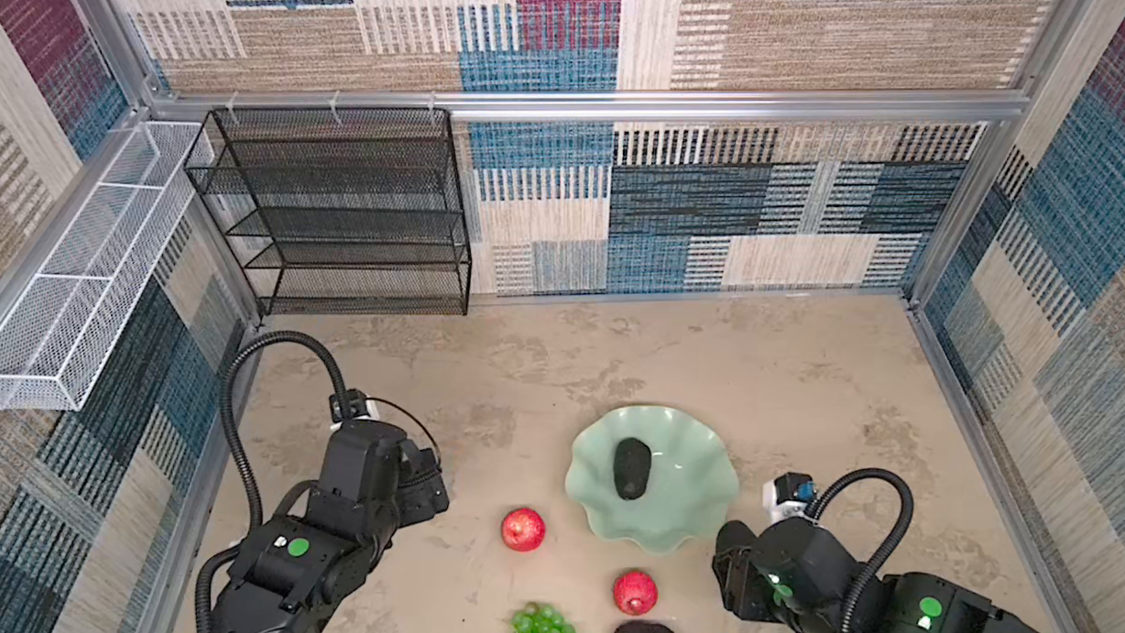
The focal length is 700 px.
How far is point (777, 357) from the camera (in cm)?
116.3
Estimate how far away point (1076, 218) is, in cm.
88.7
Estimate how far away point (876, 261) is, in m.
1.231
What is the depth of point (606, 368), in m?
1.140
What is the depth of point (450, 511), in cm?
98.0
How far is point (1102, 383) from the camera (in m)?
0.856
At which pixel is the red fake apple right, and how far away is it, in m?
(636, 593), 0.844 m
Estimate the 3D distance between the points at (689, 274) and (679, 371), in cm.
21.2
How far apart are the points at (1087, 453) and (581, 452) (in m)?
0.650
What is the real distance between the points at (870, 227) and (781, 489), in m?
0.664
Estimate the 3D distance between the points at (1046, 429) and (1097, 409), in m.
0.102
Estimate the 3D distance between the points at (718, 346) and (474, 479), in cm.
46.9
